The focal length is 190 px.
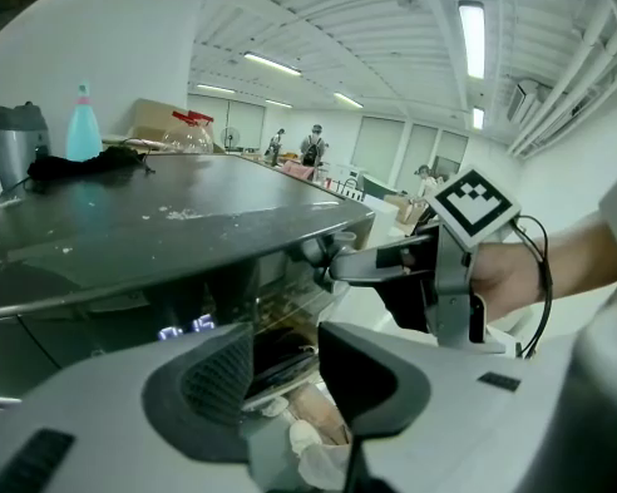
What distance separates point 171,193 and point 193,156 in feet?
1.191

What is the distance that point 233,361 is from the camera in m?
0.094

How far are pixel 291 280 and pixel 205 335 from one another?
99 mm

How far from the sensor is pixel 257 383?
0.182 meters

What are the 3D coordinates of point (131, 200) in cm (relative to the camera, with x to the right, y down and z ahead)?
(-19.2, -4.8, 14.9)

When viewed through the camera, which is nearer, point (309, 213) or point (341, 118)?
point (309, 213)

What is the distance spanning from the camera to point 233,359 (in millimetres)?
93

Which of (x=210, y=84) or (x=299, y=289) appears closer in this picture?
(x=299, y=289)

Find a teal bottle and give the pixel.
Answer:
(84, 127)

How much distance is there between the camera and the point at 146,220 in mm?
126

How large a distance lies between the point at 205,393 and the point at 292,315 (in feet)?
0.475

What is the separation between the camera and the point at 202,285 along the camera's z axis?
108 mm

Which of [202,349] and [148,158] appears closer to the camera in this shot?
[202,349]

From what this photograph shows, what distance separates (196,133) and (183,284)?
2.780 ft

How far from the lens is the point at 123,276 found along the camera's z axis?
0.247 ft

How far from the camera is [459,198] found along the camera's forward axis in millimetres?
144

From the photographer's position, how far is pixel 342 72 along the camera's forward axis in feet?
9.461

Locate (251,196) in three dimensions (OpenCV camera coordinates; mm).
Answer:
(-74, -66, 234)

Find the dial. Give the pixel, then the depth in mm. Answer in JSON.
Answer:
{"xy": [320, 249], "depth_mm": 194}
